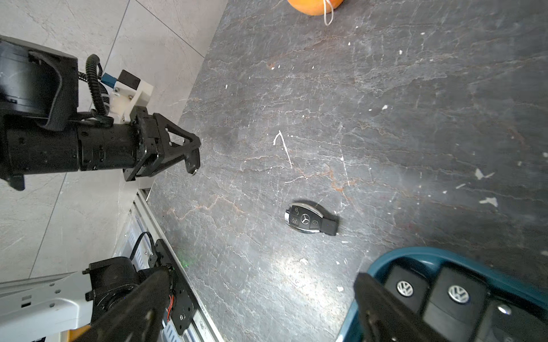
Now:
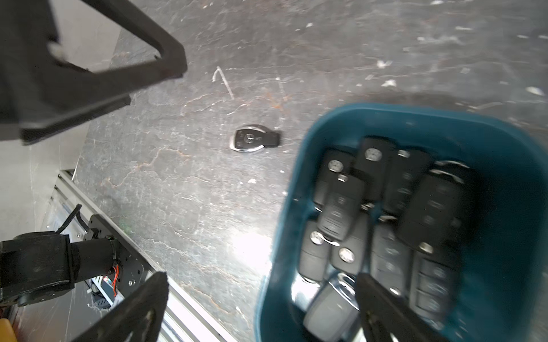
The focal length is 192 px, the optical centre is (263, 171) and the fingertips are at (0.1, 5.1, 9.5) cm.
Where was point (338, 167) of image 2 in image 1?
[409, 291]
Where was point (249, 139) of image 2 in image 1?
[305, 220]
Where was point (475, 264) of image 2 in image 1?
out of view
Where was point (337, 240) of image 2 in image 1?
out of view
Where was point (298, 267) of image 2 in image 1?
out of view
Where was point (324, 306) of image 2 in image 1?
out of view
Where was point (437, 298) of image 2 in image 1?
out of view
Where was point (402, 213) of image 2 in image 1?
out of view
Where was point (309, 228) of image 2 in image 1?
out of view
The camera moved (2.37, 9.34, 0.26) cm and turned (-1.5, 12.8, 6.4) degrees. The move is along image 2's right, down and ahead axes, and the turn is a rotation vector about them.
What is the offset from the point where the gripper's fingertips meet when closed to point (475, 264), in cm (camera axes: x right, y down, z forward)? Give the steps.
Match in image 1: out of view, so can't triangulate
Depth by eye: about 15.9 cm
Right of the camera: about 17.5 cm
Down from the camera: about 7.2 cm
From the fingertips = (right, down, depth) - fingertips = (17.5, 7.2, 15.9) - (0.1, 5.1, 9.5) = (17.4, 2.1, 6.4) cm
Would the fingertips close on that exact spot? no
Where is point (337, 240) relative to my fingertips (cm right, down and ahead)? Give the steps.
Match in image 1: out of view, so can't triangulate
Depth by eye: about 19.5 cm
Right of the camera: about 7.5 cm
Down from the camera: about 6.6 cm
From the fingertips = (right, down, depth) - fingertips = (7.5, 6.6, 19.5) - (0.1, 5.1, 9.5) = (7.4, 1.5, 10.0) cm
Would the fingertips close on that exact spot? no
